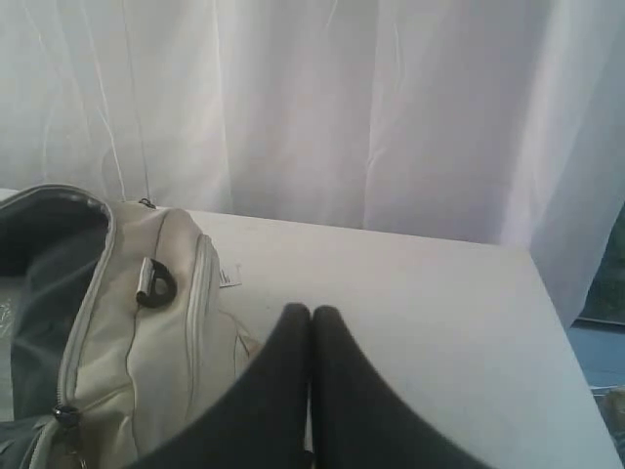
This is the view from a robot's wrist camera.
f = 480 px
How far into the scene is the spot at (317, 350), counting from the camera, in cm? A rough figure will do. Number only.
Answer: 9
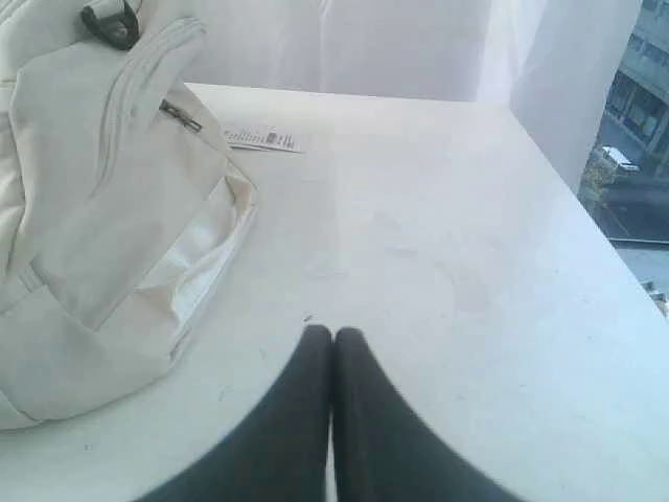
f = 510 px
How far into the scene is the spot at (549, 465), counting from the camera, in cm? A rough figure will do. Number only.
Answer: 29
